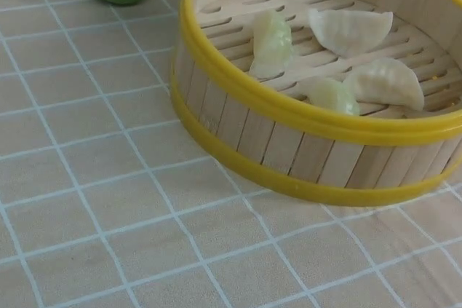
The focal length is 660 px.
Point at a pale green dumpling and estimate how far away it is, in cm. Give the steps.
Location: (328, 94)
Endpoints: (309, 88), (356, 102)
Apparent size = sqrt((356 - 309)**2 + (102 - 88)**2) = 49 px
Physical size ~ 3.1 cm
Depth = focal length * physical size / apparent size = 660 * 3.1 / 49 = 41.8 cm
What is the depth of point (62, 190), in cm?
39.9
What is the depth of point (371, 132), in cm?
37.5
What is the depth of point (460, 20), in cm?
47.6
